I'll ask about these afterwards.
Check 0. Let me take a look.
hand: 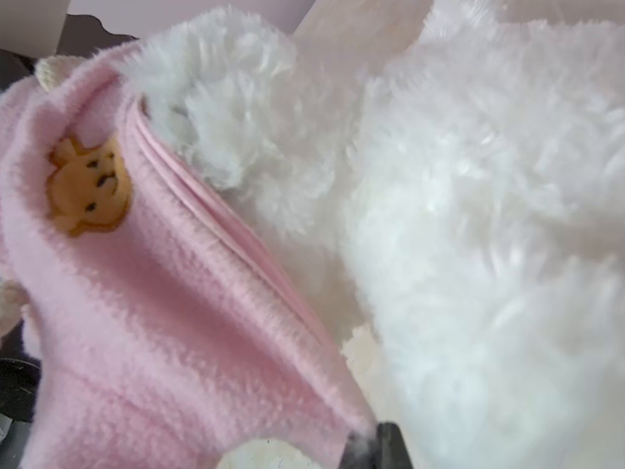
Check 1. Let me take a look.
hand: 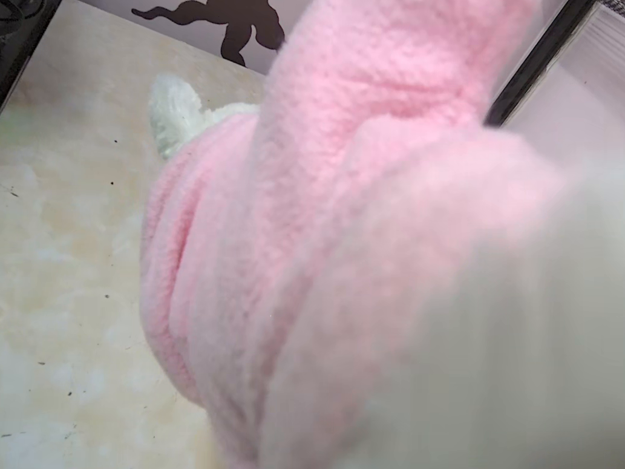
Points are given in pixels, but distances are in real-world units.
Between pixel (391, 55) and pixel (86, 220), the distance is 11.4 inches.
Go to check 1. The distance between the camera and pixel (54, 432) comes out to 8.6 inches.
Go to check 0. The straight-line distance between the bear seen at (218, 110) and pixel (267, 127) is 0.5 inches.
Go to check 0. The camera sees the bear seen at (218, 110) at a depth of 4.4 inches.
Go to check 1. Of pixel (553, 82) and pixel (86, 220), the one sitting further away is pixel (553, 82).
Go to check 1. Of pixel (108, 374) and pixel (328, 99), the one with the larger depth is pixel (108, 374).
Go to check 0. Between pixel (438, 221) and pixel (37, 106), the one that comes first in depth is pixel (438, 221).
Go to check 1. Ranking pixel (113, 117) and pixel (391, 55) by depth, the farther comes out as pixel (113, 117).
